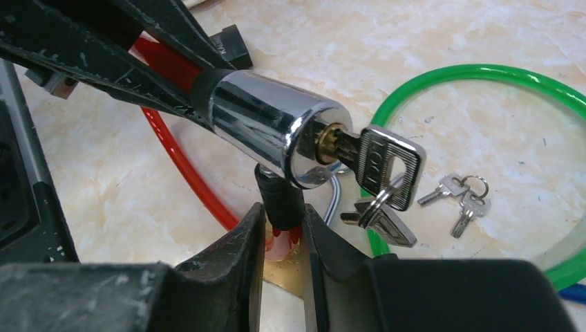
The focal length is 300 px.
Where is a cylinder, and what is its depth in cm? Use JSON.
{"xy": [267, 115], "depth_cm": 7.8}
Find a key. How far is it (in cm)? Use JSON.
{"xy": [475, 207], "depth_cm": 22.2}
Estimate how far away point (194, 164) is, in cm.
27.5
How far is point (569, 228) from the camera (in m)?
0.210
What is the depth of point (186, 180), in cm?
26.3
